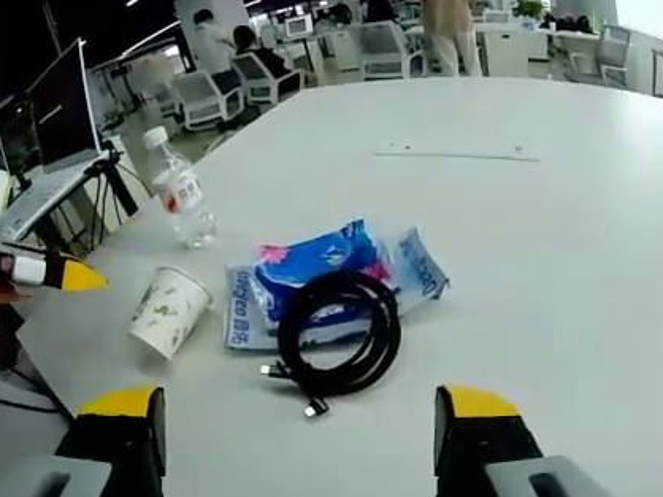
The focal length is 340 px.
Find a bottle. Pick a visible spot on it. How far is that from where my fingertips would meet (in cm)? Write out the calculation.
Where the fingertips would meet: pixel (317, 377), depth ≈ 12.8 cm
Bottle: pixel (176, 186), depth ≈ 41.0 cm
Forward = object depth - fingertip depth = 41.0 - 12.8 = 28.2 cm
Right of the fingertips ≈ -15.6 cm
Down from the fingertips ≈ -12.4 cm
Distance = sqrt(forward^2 + right^2 + down^2) = sqrt(28.2^2 + (-15.6)^2 + (-12.4)^2) = 34.5 cm
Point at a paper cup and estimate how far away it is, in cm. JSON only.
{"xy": [170, 307], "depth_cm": 29.9}
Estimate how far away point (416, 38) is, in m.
2.312
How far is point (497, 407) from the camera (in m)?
0.079
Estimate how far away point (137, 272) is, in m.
0.460
